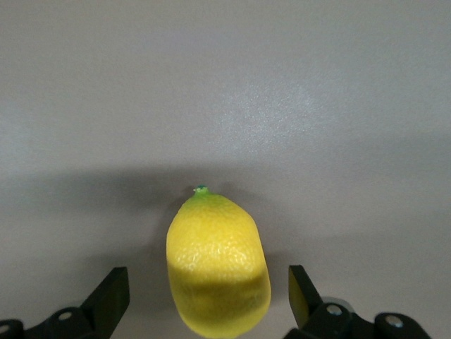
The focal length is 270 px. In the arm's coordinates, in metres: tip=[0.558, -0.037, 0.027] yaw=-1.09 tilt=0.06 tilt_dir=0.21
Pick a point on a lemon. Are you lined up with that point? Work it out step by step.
Lemon: at (217, 265)
Spot straight below the gripper: (209, 270)
Error right in the image ≈ 0.005 m
Error up in the image ≈ 0.014 m
Image right, in the arm's axes = (cos(yaw), sin(yaw)) = (cos(-1.09), sin(-1.09)) = (0.462, -0.887)
Image up, in the arm's axes = (-sin(yaw), cos(yaw)) = (0.887, 0.462)
Move = error right × image right + error up × image up = 0.005 × (0.462, -0.887) + 0.014 × (0.887, 0.462) = (0.015, 0.002) m
Target = tip + move = (0.558, -0.037) + (0.015, 0.002) = (0.573, -0.035) m
Length of the move = √(0.015² + 0.002²) = 0.015 m
Lined up (within 0.02 m)? 0.015 < 0.02, so yes
